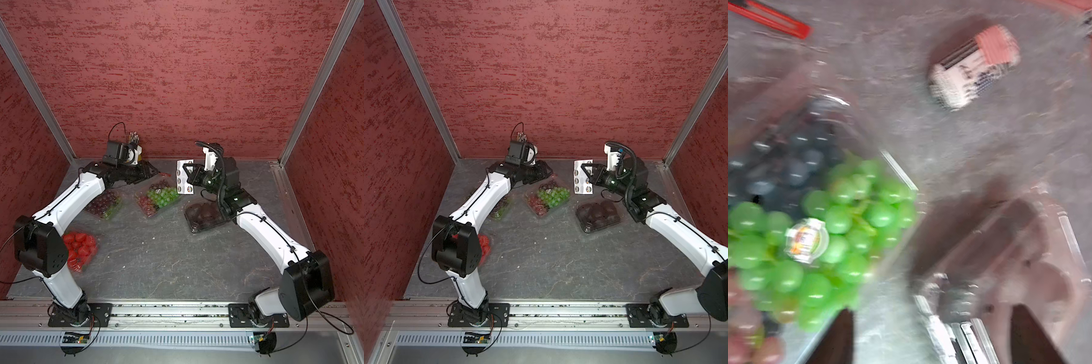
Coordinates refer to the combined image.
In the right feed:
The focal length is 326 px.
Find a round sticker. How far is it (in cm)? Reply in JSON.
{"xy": [807, 239], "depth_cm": 20.4}
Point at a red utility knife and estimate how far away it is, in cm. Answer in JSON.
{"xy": [743, 6], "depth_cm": 27.8}
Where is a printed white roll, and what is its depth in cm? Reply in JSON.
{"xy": [973, 66], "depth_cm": 39.6}
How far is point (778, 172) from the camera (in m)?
0.22
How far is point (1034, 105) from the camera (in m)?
0.52
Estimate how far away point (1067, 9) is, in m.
0.63
